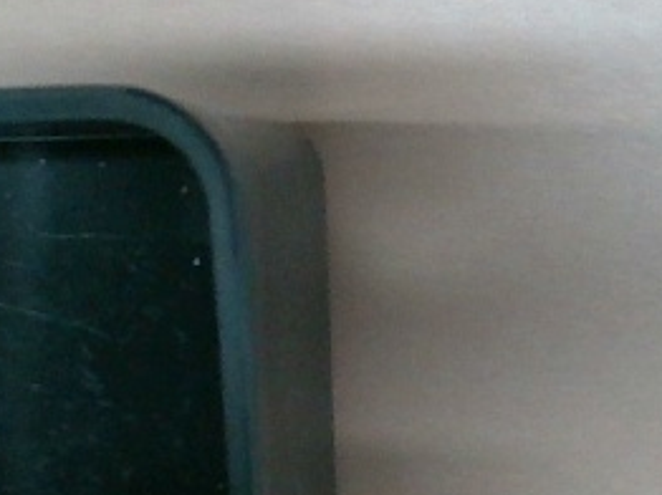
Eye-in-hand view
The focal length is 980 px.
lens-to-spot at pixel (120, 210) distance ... 21.5 cm.
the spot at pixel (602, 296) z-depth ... 21.3 cm.
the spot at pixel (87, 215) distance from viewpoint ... 21.6 cm.
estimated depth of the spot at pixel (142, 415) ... 22.4 cm.
